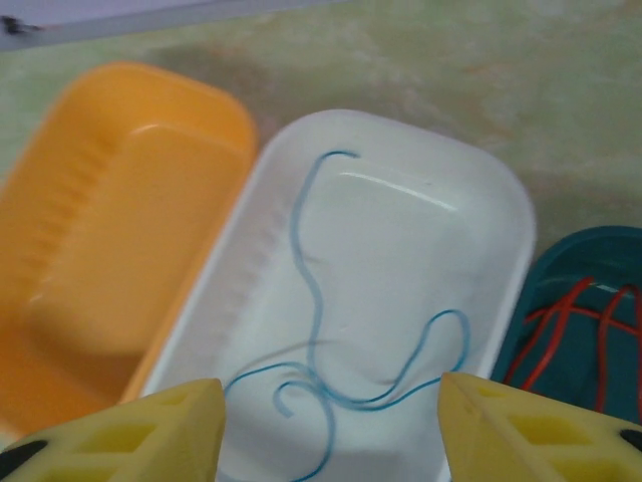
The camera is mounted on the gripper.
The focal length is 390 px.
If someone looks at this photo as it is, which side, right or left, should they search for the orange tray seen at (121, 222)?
Left

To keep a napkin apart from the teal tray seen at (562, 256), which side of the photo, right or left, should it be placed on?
Left

